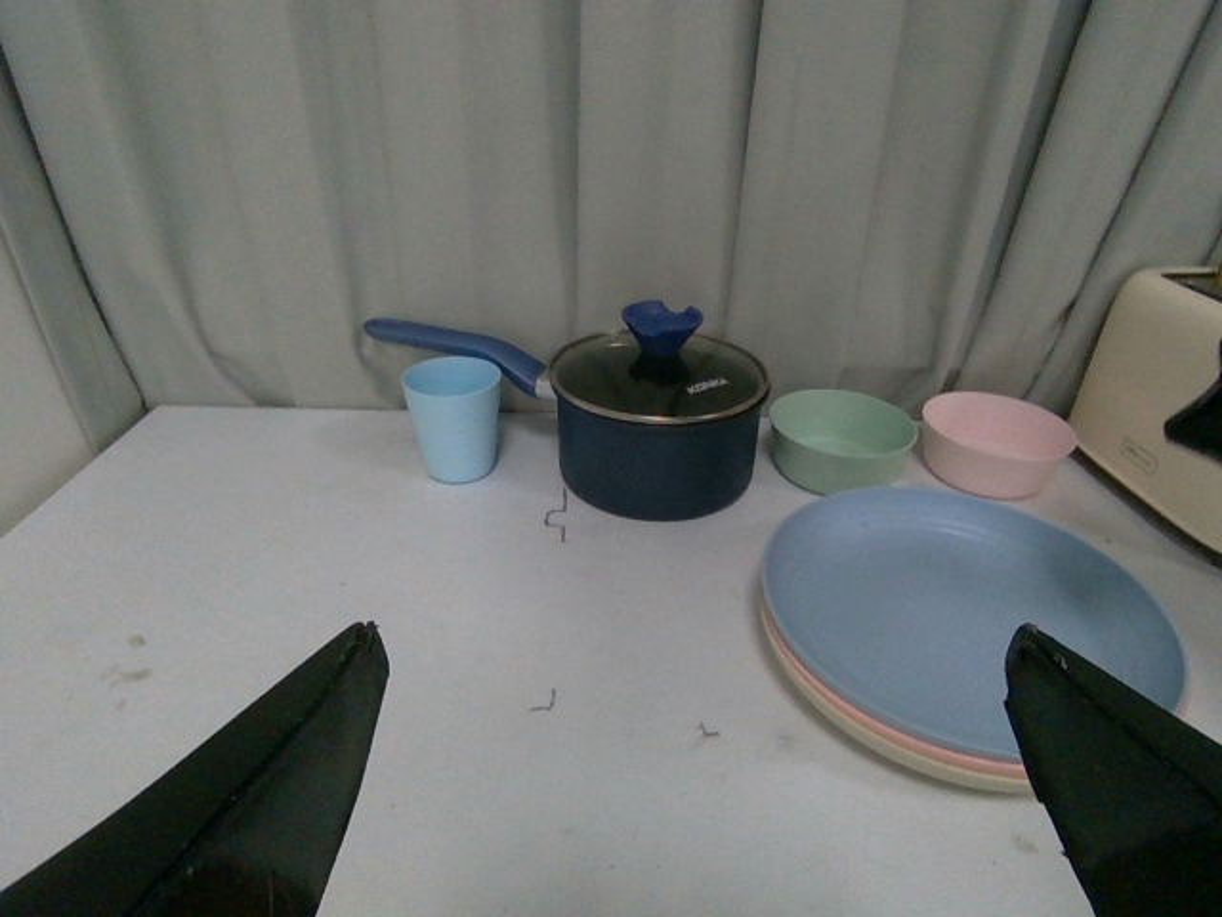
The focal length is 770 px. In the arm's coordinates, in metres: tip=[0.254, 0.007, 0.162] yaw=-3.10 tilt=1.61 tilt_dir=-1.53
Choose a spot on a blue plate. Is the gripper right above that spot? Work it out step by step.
Blue plate: at (902, 591)
Going straight down, the gripper lands: below the image
Error right in the image ≈ 0.189 m
Error up in the image ≈ 0.319 m
Image right, in the arm's axes = (cos(yaw), sin(yaw)) = (cos(-3.10), sin(-3.10)) = (-0.999, -0.042)
Image up, in the arm's axes = (-sin(yaw), cos(yaw)) = (0.042, -0.999)
Move = error right * image right + error up * image up = 0.189 * (-0.999, -0.042) + 0.319 * (0.042, -0.999) = (-0.175, -0.327) m
Target = tip + move = (0.254, 0.007) + (-0.175, -0.327) = (0.079, -0.320) m
Length of the move = sqrt((-0.175)^2 + (-0.327)^2) = 0.371 m
Lined up (within 0.02 m)? 0.371 >= 0.02, so no
